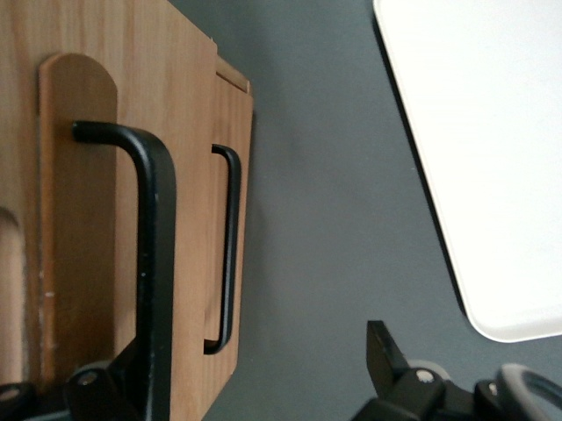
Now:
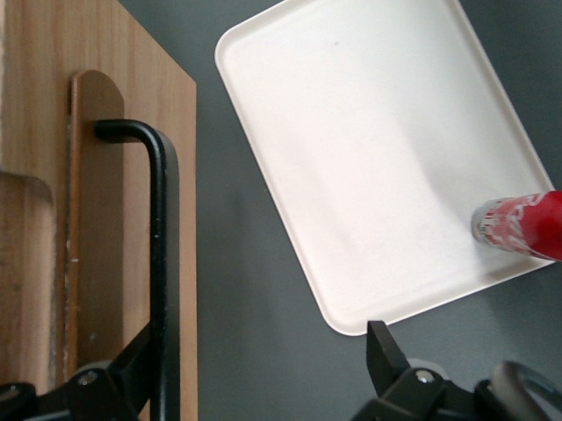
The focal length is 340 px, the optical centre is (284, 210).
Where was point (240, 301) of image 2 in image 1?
[369, 288]
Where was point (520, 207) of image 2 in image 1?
out of view
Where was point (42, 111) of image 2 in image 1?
moved
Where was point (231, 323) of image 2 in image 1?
[356, 309]
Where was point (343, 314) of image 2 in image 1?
[490, 316]
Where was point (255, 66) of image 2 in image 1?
[421, 12]
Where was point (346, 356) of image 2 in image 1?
[485, 360]
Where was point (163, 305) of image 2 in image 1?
moved
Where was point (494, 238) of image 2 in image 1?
out of view
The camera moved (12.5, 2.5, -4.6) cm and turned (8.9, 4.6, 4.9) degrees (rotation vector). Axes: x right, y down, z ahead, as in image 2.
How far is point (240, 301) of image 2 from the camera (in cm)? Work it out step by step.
Match in image 1: (369, 288)
Lens distortion: small
With the camera's turn undone = (369, 288) rotated by (-8.9, -4.6, -4.9) degrees = (353, 337)
Shift in x = 353 - 240 = 113 px
Pixels from centre = 353 - 284 = 69 px
Depth = (focal length × move right - pixels from centre × move ahead) / shift = (340 × 12.5 - 69 × (-4.6)) / 113 = (4250 - (-317.4)) / 113 = 4567.4 / 113 = 40.4 cm
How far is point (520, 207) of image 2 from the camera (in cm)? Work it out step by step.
Match in image 1: out of view, so can't triangulate
Estimated depth ≈ 27.0 cm
